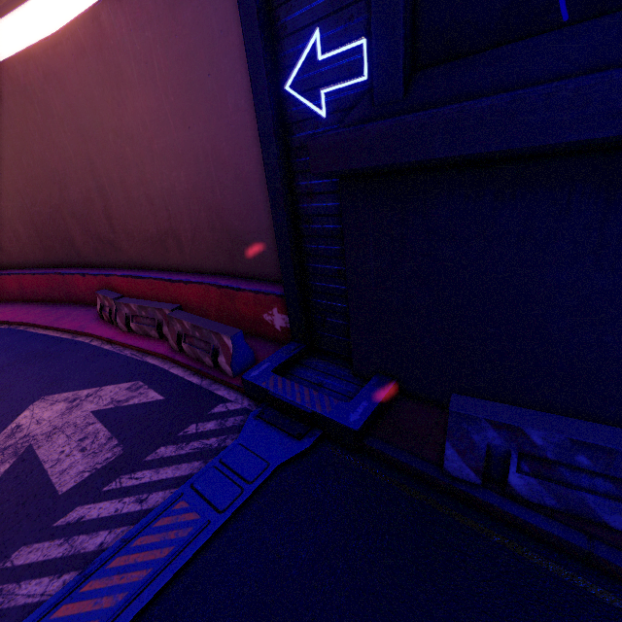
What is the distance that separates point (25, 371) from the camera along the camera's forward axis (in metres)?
7.80

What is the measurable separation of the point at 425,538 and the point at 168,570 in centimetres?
274

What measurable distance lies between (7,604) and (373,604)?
3770 millimetres

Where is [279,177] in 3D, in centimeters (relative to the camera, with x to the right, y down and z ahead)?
(-53, -225, 524)

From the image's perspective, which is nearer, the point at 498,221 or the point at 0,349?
the point at 498,221

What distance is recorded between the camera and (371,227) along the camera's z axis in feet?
14.4

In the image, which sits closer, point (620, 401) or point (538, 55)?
point (538, 55)

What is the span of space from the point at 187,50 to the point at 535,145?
6880 millimetres

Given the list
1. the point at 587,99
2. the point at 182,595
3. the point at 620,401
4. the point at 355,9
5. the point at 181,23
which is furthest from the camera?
the point at 181,23

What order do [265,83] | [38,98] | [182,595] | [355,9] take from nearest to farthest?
1. [182,595]
2. [355,9]
3. [265,83]
4. [38,98]

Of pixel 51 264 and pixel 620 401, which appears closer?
pixel 620 401

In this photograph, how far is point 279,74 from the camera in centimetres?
476

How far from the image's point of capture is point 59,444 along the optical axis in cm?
530

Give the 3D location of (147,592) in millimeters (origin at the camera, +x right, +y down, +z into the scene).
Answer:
(-1644, 2825, 3123)

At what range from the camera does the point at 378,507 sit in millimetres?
3697

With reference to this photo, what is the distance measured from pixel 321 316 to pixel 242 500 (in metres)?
3.39

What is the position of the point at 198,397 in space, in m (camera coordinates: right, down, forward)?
(-2.19, 1.67, 6.05)

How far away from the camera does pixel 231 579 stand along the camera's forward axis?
3201 millimetres

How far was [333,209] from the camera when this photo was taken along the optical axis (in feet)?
16.6

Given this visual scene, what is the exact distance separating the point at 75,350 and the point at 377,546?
29.7 feet

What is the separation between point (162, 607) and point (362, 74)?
21.1ft

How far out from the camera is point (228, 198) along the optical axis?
7.28 metres

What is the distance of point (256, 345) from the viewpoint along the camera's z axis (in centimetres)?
738
